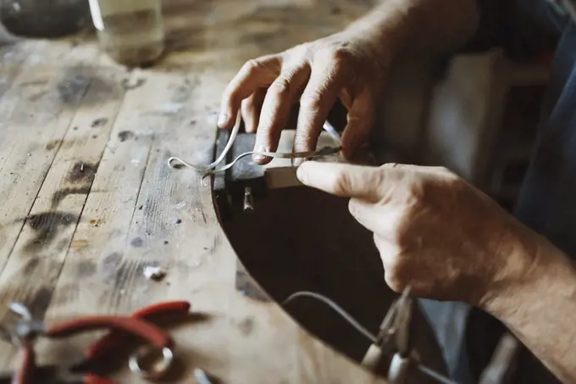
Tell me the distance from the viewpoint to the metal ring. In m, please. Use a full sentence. The metal ring lies at roughly 0.464 m from the camera.
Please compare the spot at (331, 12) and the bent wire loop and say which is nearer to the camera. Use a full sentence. Between the spot at (331, 12) and the bent wire loop, the one closer to the camera is the bent wire loop.
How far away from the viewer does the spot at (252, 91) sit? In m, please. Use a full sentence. The spot at (252, 91) lies at roughly 0.636 m from the camera.
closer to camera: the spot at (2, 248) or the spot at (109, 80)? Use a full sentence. In the comparison between the spot at (2, 248) and the spot at (109, 80), the closer to the camera is the spot at (2, 248).
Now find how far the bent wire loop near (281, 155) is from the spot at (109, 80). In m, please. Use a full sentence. Between the spot at (109, 80) and the bent wire loop near (281, 155), the distance is 0.208 m.
